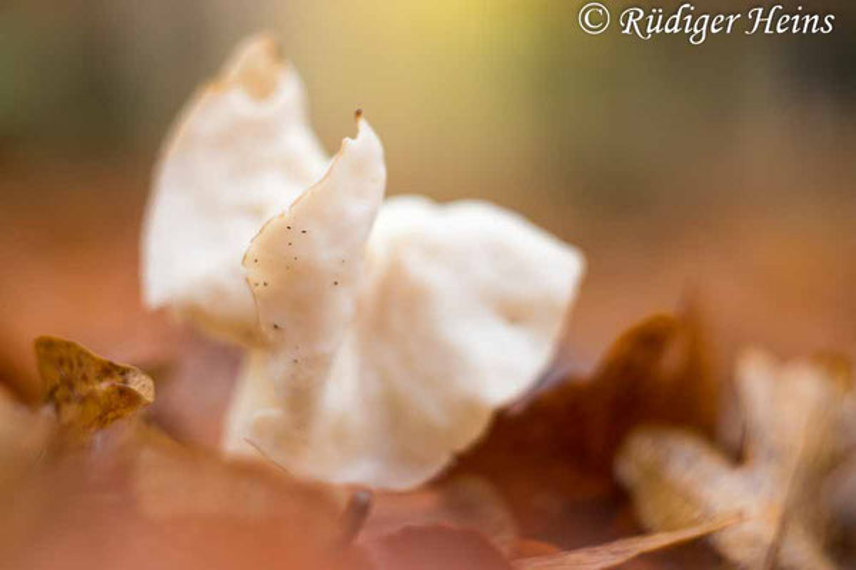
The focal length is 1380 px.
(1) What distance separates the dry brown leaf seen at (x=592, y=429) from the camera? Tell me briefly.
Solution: About 15.0 centimetres.
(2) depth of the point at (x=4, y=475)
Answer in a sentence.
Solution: The camera is 10.9 centimetres from the point at (x=4, y=475).
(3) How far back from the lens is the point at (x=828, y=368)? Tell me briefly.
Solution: Approximately 14.7 centimetres.
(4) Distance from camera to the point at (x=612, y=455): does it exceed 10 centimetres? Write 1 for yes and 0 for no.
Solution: 1
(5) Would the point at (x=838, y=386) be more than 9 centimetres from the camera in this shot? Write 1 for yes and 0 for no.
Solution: 1
